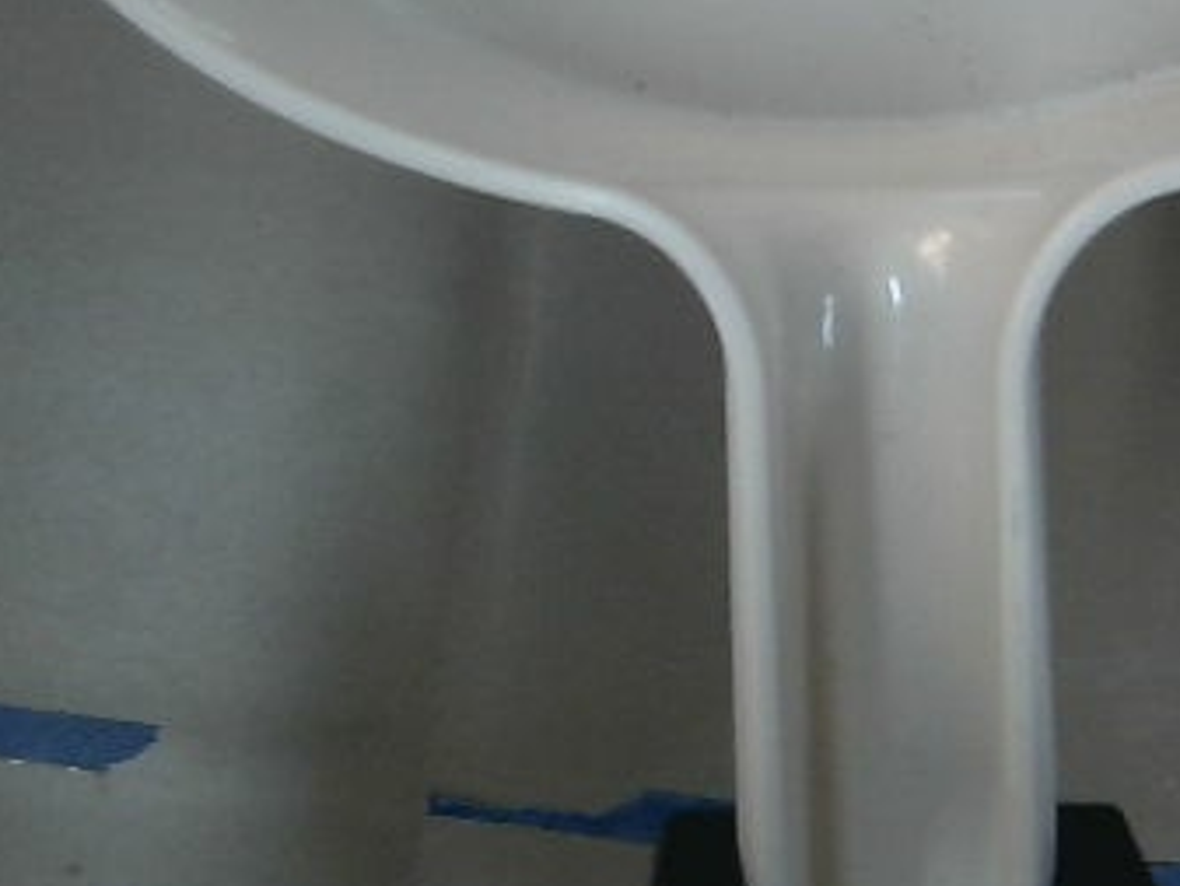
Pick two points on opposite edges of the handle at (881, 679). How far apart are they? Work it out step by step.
Real span ≈ 2.9 cm
Opposite edges: (737, 680), (1048, 678)
Span in pixels = √((1048 − 737)² + (680 − 678)²) = 311 px
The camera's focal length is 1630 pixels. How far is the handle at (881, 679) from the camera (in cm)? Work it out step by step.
Depth = focal length × real span / span in pixels = 1630 × 2.9 / 311 = 15.2 cm
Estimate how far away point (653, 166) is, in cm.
17.4
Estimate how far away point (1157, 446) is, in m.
0.277
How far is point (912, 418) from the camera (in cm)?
16.0
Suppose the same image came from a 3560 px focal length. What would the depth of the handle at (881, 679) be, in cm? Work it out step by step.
Depth = focal length × real span / span in pixels = 3560 × 2.9 / 311 = 33.2 cm
